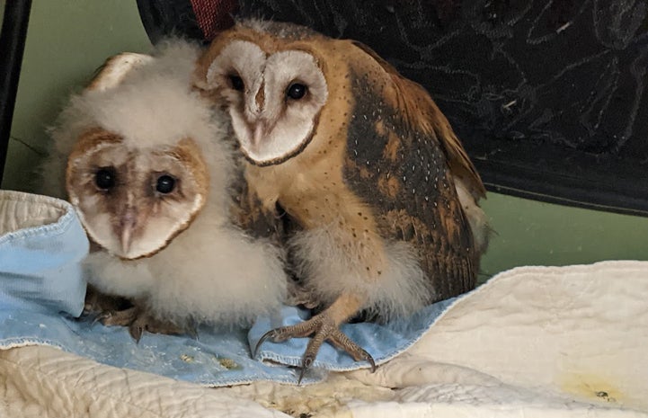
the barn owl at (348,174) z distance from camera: 0.650 m.
